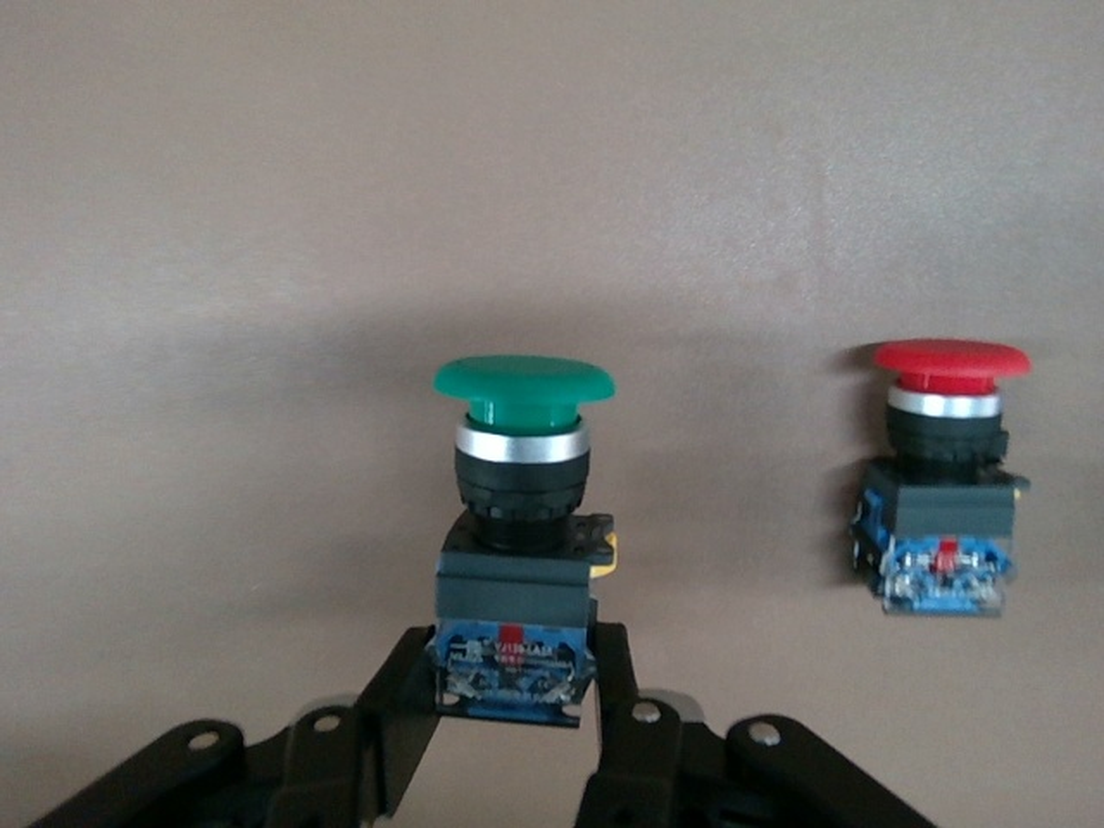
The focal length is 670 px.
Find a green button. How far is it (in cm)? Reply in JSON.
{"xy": [523, 388], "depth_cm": 13.8}
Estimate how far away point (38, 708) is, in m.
0.268
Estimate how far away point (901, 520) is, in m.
0.187
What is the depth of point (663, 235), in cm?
20.6
